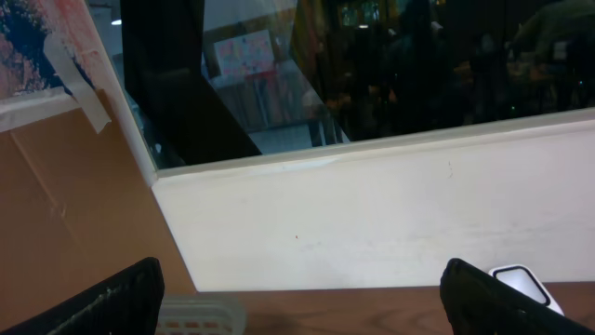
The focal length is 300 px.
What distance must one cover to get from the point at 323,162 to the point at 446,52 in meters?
0.342

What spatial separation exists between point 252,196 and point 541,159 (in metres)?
0.606

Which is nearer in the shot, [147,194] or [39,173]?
[39,173]

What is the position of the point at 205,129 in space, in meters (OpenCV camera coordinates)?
(-0.242, -0.098, 0.777)

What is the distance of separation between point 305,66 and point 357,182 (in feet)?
0.934

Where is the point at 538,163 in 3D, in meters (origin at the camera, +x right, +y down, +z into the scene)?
(0.461, -0.009, 0.577)

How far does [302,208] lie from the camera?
2.349 ft

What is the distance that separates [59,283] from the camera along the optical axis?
527 millimetres

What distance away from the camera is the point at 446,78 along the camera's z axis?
639 millimetres

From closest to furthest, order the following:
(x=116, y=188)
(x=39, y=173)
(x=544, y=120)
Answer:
1. (x=39, y=173)
2. (x=544, y=120)
3. (x=116, y=188)

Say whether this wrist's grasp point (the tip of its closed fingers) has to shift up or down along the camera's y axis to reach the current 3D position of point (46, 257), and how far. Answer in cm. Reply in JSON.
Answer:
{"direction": "down", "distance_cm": 11.9}

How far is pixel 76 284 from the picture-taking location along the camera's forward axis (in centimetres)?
55.5

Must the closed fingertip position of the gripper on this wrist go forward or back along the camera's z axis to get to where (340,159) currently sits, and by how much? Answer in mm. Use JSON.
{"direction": "forward", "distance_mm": 559}

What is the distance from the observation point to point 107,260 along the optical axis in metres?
0.624

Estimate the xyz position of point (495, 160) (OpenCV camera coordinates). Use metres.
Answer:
(0.384, -0.015, 0.591)

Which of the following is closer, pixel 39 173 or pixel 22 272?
pixel 22 272

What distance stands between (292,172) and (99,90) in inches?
18.43

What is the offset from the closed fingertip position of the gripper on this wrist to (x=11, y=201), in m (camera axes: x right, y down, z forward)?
(-0.459, 0.019, 0.381)

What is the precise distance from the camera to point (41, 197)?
0.519 meters

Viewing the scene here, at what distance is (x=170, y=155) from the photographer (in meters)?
0.821

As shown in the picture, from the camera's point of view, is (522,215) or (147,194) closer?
(522,215)

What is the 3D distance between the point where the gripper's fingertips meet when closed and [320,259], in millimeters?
696

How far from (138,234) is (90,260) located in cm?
13.3

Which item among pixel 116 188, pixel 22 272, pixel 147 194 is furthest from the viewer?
pixel 147 194

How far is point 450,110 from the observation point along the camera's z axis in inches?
25.99

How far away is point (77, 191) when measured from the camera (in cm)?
58.4

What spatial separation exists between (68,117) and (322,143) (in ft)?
1.749
